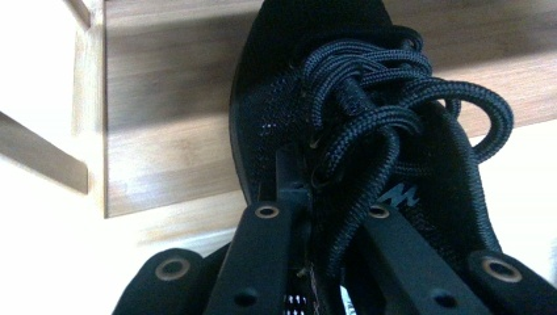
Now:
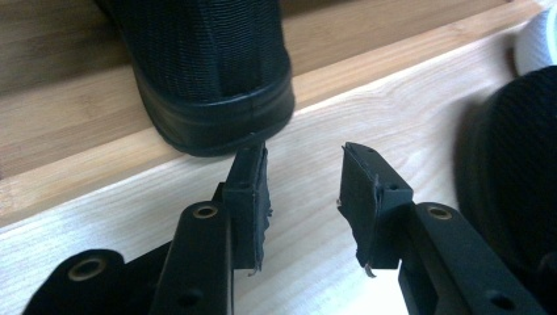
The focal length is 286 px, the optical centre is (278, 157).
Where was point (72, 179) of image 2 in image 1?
[166, 229]
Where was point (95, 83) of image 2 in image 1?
[196, 128]
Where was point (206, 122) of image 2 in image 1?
hidden
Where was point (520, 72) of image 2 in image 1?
out of view
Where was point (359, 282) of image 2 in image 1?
out of view
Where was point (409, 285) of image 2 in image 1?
on the gripper
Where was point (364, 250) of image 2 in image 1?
on the gripper
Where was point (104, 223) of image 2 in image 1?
hidden
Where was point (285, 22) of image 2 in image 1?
hidden
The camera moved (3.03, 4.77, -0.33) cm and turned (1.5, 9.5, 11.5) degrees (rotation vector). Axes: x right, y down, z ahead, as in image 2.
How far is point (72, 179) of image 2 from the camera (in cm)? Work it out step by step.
In image 1: (166, 229)
Lens distortion: small
Without the rotation = (166, 229) rotated by (-1.5, -9.5, -11.5) degrees = (126, 271)
Disparity in y = 271 - 179 = 92 px
Pixels from centre = 271 - 157 = 114 px
Depth = (focal length × move down - pixels from centre × move ahead) / disparity = (286 × 4.77 - 114 × (-0.33)) / 92 = (1364.22 - (-37.62)) / 92 = 1401.84 / 92 = 15.2 cm
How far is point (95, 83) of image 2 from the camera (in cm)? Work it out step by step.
In image 1: (196, 128)
Lens distortion: small
Without the rotation = (196, 128) rotated by (-1.5, -9.5, -11.5) degrees = (138, 157)
Disparity in y = 157 - 83 = 74 px
Pixels from centre = 157 - 157 = 0 px
Depth = (focal length × move down - pixels from centre × move ahead) / disparity = (286 × 4.77 - 0 × (-0.33)) / 74 = (1364.22 - 0) / 74 = 1364.22 / 74 = 18.4 cm
